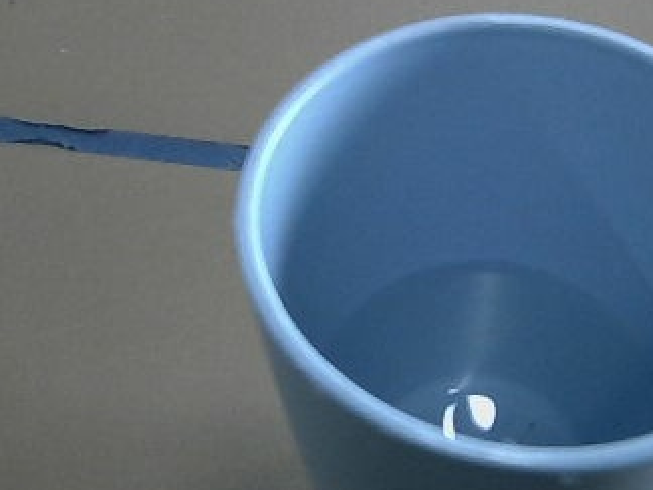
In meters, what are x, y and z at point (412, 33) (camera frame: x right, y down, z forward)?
(0.014, -0.034, 0.149)

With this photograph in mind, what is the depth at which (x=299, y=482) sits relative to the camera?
21.5cm

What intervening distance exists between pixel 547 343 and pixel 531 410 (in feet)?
0.056

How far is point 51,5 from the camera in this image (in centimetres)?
32.8

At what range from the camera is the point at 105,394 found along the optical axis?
0.232 m

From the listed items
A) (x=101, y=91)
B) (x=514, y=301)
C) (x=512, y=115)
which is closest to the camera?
(x=512, y=115)

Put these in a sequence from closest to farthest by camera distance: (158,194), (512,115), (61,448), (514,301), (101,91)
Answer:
(512,115) → (514,301) → (61,448) → (158,194) → (101,91)

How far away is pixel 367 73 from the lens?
150 millimetres

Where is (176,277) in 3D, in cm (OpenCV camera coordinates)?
(-3.9, 0.8, 25.3)

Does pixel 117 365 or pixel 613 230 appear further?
pixel 117 365

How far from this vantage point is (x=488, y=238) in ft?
0.615

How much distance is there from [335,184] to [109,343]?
102mm

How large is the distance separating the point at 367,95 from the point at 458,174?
0.029 m

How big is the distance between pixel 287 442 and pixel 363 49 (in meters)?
0.107

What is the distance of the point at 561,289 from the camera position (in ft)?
0.627

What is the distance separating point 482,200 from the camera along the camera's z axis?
7.06 inches

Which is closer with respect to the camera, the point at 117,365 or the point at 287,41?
the point at 117,365

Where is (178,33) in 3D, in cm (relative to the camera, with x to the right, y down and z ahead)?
(-4.9, -7.0, 31.7)

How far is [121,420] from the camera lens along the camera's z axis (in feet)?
0.746

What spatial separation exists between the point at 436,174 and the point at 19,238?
0.138m

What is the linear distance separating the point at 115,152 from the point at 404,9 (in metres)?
0.110

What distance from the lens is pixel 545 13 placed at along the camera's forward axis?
12.45 inches

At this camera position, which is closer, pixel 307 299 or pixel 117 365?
pixel 307 299
